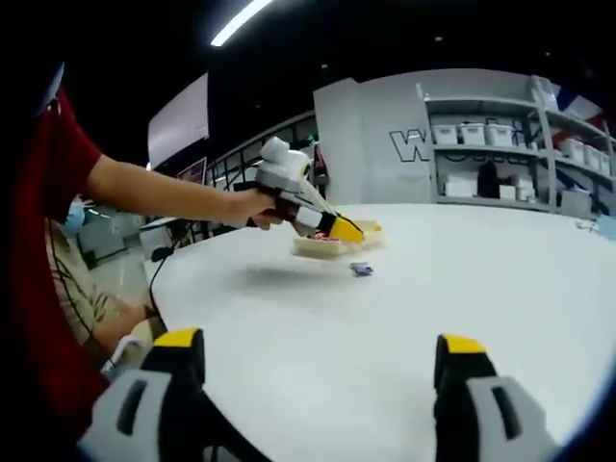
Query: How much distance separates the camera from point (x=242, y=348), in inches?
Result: It's 6.3 inches away.
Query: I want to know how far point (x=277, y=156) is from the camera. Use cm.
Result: 26.2 centimetres from the camera.
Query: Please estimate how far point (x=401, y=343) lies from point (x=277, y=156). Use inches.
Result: 10.6 inches
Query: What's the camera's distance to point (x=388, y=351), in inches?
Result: Approximately 5.5 inches.
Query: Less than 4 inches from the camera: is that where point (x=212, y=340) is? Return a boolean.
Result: false
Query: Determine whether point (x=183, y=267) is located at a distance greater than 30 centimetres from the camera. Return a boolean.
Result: true
